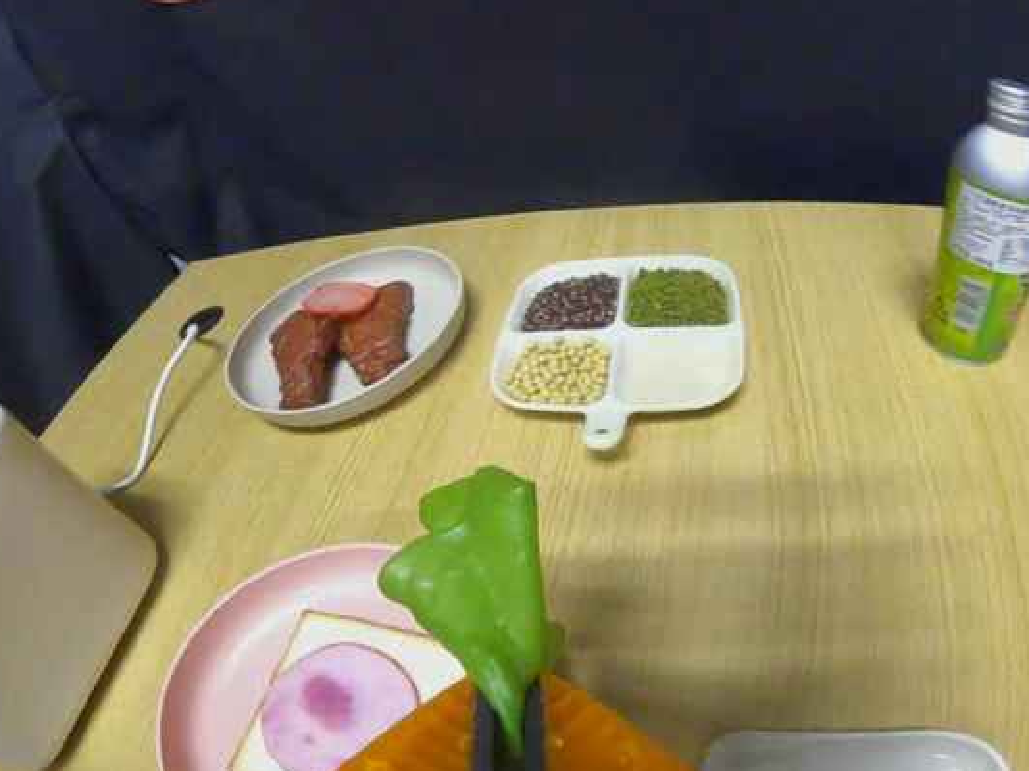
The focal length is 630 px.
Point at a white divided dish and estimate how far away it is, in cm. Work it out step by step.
Position in the image: (670, 362)
Endpoints: (494, 358), (745, 346)
Apparent span = √((745 - 494)² + (358 - 346)²) = 251 px
Real span ≈ 16.1 cm
Depth = focal length · real span / apparent span = 630 · 16.1 / 251 = 40.4 cm
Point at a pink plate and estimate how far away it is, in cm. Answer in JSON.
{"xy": [225, 664], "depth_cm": 28.5}
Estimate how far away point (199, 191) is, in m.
0.890
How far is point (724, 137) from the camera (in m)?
0.535
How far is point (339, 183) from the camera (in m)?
0.774
